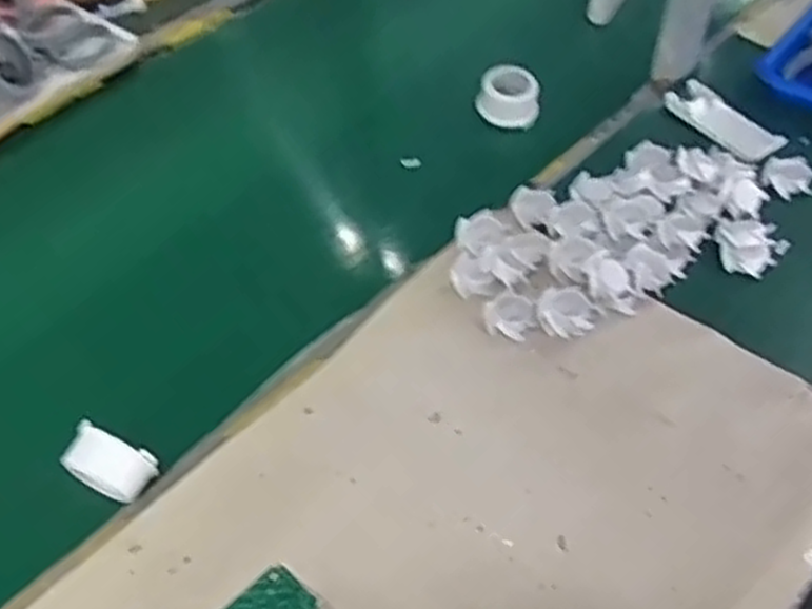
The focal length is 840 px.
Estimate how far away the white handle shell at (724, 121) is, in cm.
73.5
